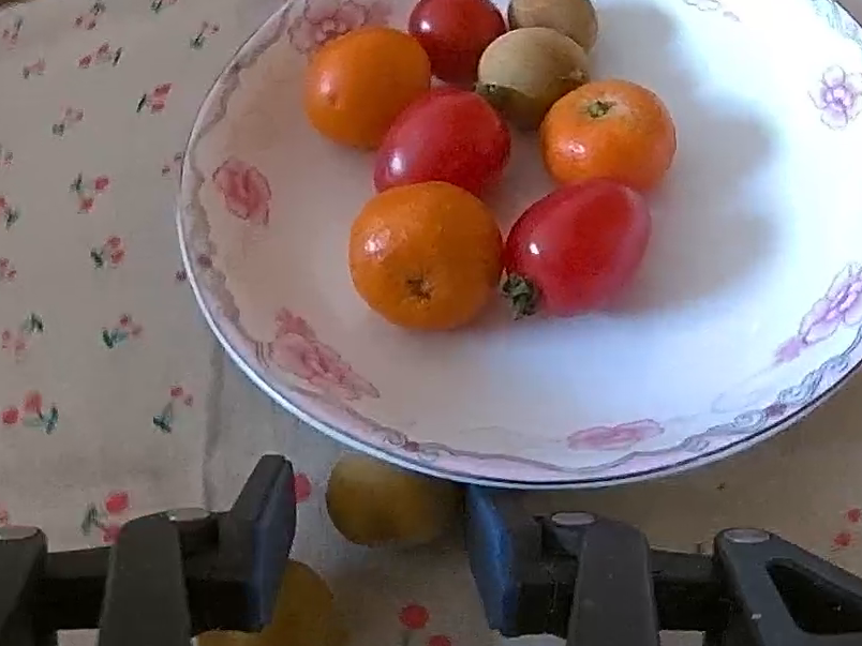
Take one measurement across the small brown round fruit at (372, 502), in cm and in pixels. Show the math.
True size: about 2.6 cm
Opposite edges: (326, 488), (449, 527)
Size in pixels = sqrt((449 - 326)^2 + (527 - 488)^2) = 129 px
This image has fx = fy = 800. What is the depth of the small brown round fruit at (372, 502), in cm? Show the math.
Depth = focal length * true size / size in pixels = 800 * 2.6 / 129 = 16.1 cm
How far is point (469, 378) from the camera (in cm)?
17.9
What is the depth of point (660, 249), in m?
0.190
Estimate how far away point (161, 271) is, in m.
0.229
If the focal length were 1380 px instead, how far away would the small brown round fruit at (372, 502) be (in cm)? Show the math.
Depth = focal length * true size / size in pixels = 1380 * 2.6 / 129 = 27.8 cm
